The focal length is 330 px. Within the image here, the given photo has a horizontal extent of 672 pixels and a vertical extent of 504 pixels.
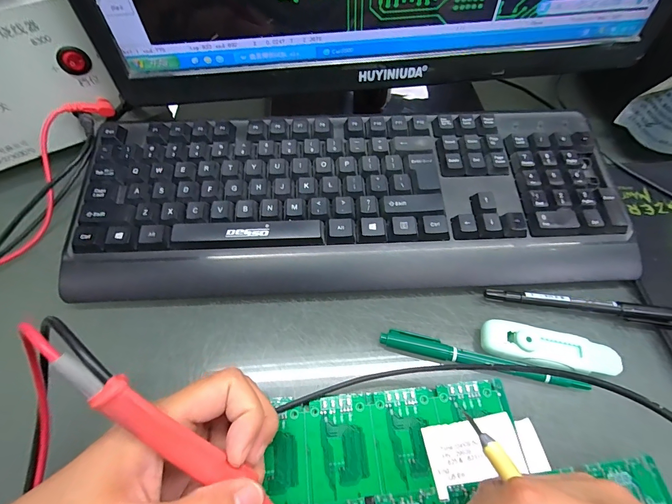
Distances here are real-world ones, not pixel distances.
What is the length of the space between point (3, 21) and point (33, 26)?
16 millimetres

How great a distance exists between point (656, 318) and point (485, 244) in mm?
132

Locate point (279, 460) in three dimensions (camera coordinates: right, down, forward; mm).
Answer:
(-34, 125, 199)

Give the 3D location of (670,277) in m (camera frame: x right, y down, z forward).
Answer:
(0.264, 0.020, 0.263)

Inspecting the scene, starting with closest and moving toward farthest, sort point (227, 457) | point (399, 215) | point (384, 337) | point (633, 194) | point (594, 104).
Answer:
point (227, 457), point (384, 337), point (399, 215), point (633, 194), point (594, 104)

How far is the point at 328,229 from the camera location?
0.25 metres

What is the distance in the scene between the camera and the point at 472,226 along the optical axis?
0.25 metres

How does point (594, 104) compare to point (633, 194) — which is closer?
point (633, 194)

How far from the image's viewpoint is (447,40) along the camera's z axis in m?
0.26

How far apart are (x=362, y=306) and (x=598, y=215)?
7.73 inches

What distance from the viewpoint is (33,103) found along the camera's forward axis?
0.927 ft

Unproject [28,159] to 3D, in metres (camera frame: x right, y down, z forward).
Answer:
(-0.288, -0.087, 0.312)

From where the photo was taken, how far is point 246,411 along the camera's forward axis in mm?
161

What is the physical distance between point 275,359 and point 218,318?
0.05 m

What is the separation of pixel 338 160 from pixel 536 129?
178mm

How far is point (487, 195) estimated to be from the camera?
10.39 inches

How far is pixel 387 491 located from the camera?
191mm

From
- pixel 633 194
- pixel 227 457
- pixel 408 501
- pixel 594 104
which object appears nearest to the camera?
pixel 227 457

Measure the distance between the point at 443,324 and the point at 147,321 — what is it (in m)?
0.22

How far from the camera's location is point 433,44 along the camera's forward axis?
0.26m

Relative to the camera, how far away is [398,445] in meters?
0.20

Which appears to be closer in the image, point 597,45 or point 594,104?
point 597,45

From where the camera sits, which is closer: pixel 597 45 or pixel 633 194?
pixel 597 45
